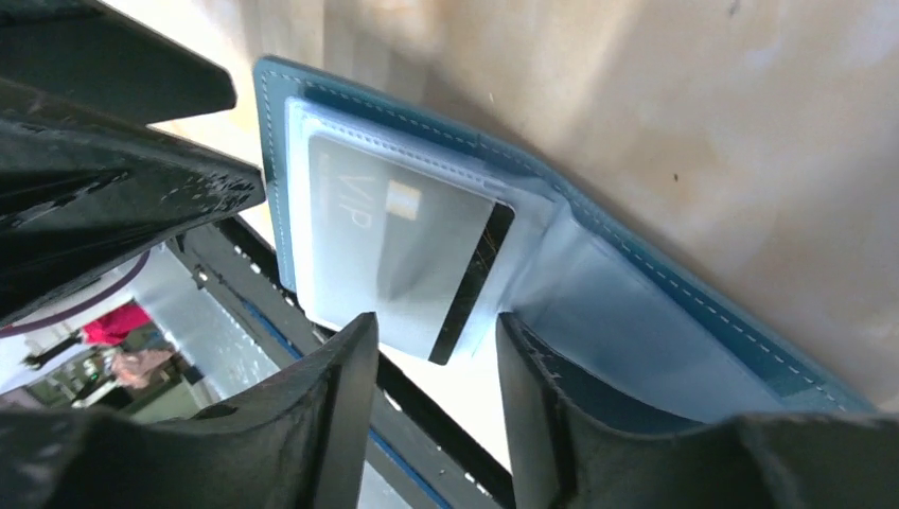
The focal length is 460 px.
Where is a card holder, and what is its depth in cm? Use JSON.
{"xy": [398, 188], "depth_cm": 11.6}
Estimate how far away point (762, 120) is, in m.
0.08
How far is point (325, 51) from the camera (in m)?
0.14
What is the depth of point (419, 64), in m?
0.12
